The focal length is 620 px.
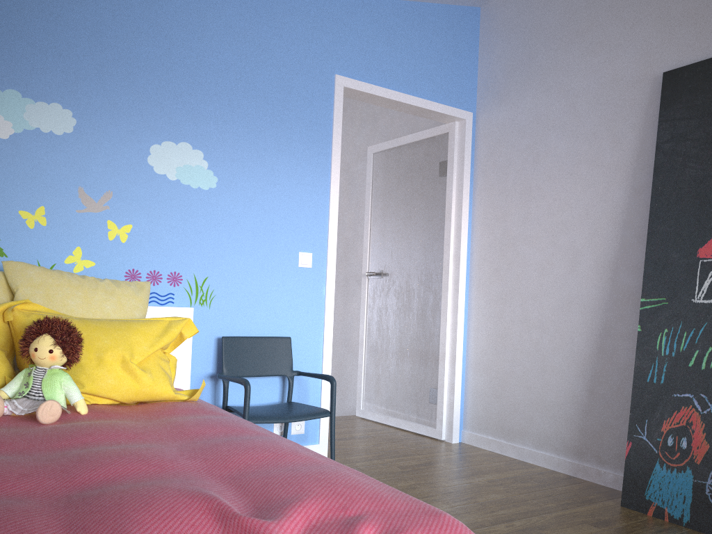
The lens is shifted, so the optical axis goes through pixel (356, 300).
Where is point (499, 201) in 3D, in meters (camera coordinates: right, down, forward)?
(0.88, -0.61, 3.79)

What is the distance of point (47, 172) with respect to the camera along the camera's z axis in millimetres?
2651

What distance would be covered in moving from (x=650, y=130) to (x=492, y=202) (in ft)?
3.47

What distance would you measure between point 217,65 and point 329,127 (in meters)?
0.68

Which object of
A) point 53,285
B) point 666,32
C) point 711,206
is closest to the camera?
point 53,285

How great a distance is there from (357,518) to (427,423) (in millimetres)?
2986

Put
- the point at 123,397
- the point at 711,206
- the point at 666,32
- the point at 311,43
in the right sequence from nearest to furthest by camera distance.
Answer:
the point at 123,397, the point at 711,206, the point at 666,32, the point at 311,43

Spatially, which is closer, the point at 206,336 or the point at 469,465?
the point at 206,336

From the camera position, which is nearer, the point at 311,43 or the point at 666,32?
the point at 666,32

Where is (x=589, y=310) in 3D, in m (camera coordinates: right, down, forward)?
(1.22, 0.05, 3.22)

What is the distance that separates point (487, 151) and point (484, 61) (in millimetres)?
590

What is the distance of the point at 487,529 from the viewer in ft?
7.89

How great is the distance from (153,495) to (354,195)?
424 cm

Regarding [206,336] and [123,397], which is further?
[206,336]

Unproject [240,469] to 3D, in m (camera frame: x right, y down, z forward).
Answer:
(-0.27, 0.39, 1.44)

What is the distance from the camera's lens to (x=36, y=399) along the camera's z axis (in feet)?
6.29

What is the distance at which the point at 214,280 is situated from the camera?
3.06m

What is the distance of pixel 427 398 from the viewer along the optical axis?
4.11 metres

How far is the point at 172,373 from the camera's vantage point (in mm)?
2375

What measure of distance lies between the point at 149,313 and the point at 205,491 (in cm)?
176

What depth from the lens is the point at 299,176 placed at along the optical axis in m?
3.31

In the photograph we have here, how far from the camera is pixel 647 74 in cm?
300

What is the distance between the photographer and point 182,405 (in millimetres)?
2186
